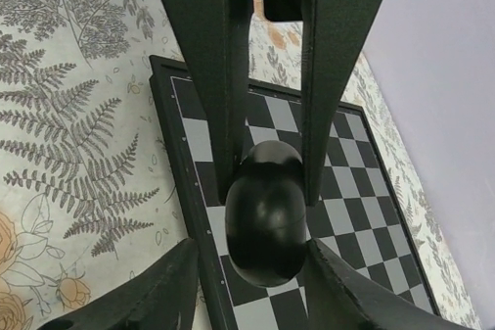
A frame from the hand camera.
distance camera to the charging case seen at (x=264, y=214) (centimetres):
12.4
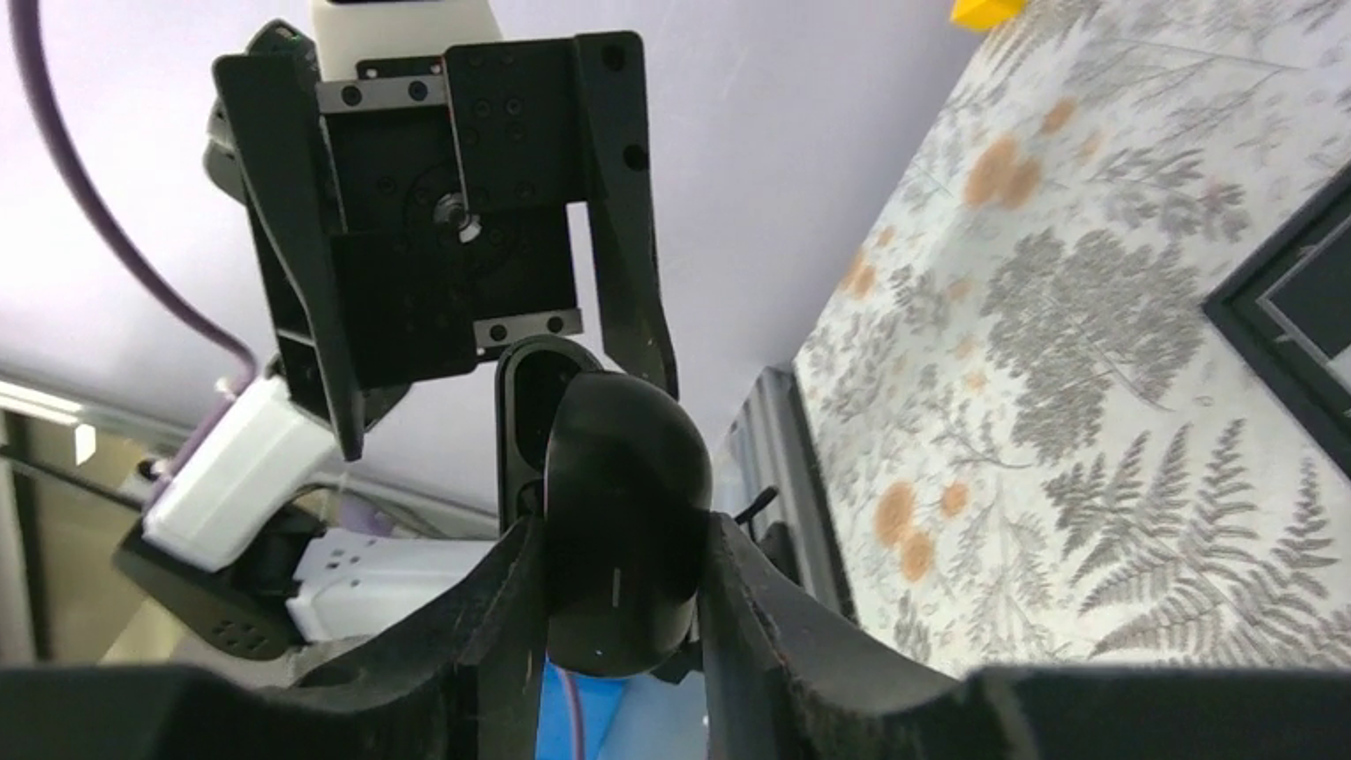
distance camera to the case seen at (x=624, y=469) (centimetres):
12.4
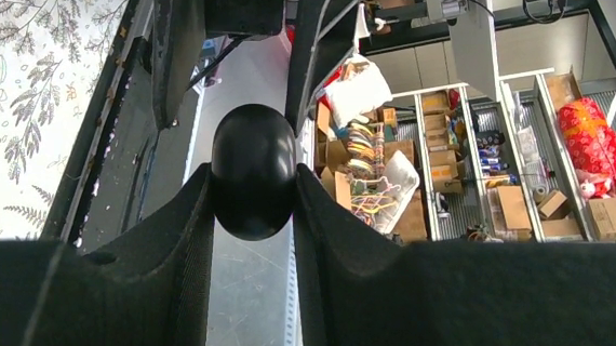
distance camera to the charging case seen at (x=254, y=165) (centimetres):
12.1
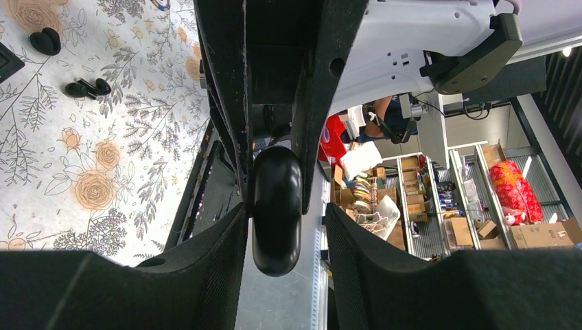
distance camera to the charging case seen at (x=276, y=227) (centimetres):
13.9
